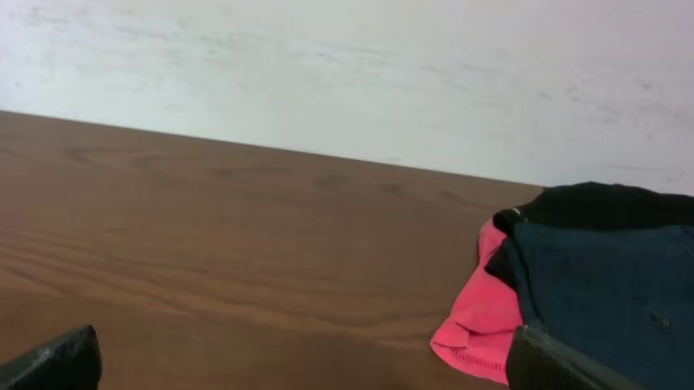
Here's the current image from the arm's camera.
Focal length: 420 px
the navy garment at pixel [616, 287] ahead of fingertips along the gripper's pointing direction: 237 mm
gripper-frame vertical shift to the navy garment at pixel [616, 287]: 147 mm down
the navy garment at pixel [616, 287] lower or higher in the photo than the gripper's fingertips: higher
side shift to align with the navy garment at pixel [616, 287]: 282 mm right
